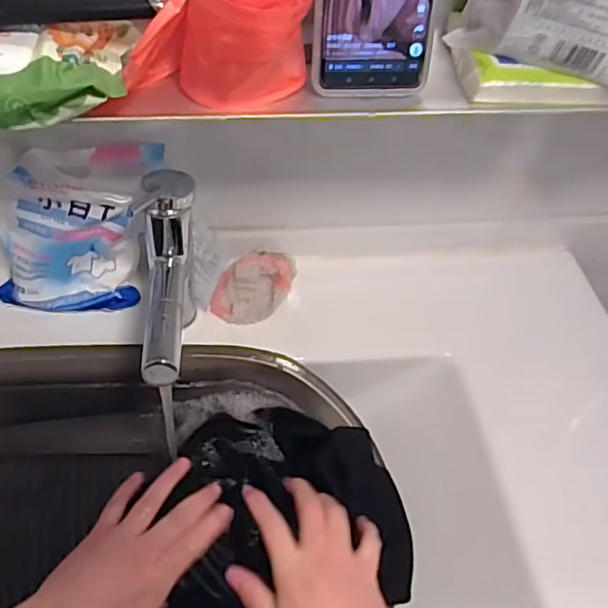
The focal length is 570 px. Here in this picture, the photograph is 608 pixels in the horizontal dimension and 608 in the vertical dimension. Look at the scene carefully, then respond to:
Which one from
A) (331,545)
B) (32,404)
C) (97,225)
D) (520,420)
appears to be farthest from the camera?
(520,420)

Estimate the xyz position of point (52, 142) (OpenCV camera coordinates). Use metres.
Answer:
(-0.228, -0.146, 0.486)

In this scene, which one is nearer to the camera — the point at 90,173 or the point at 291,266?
the point at 90,173

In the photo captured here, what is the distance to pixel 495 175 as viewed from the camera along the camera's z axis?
659 millimetres

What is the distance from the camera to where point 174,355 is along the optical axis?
444 millimetres

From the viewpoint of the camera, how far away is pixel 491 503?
22.69 inches

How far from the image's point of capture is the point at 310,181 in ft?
2.224

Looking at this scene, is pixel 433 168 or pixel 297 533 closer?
pixel 297 533

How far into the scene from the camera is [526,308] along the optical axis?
77.9 cm

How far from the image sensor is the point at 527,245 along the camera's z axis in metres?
0.778

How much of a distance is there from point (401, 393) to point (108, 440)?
33.4 centimetres

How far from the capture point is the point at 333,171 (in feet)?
2.220

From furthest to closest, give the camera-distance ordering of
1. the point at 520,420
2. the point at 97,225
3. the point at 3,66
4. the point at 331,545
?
1. the point at 520,420
2. the point at 97,225
3. the point at 331,545
4. the point at 3,66

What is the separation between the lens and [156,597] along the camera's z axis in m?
0.452

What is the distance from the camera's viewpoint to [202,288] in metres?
0.626

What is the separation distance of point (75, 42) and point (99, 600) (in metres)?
0.394

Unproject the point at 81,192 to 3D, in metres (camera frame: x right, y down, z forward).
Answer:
(-0.219, -0.110, 0.536)

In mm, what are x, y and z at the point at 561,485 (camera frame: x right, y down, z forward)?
(295, 206, 731)

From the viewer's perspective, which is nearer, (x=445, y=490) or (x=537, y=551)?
(x=445, y=490)

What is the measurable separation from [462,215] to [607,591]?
1.402ft

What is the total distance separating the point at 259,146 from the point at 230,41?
32.6cm

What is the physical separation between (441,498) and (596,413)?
23.4 centimetres

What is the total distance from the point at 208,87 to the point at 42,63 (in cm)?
10.3
